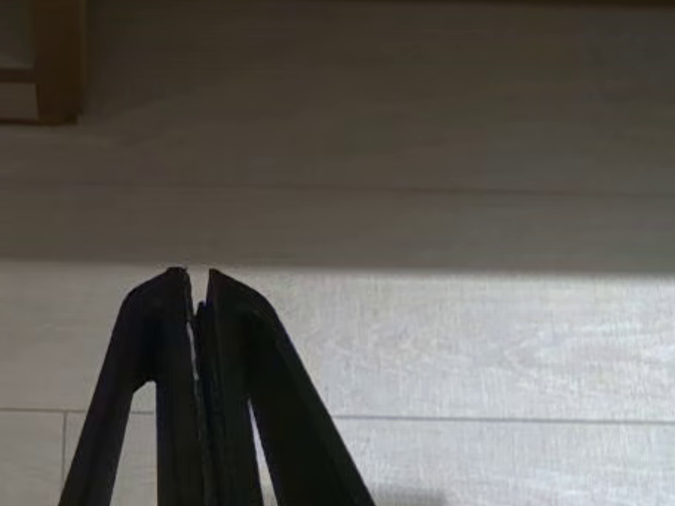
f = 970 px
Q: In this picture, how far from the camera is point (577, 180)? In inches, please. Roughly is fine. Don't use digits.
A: thirty-five inches
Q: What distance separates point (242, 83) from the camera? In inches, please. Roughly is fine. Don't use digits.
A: thirty-three inches
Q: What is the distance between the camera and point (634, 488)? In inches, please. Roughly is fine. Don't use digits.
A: thirty-one inches
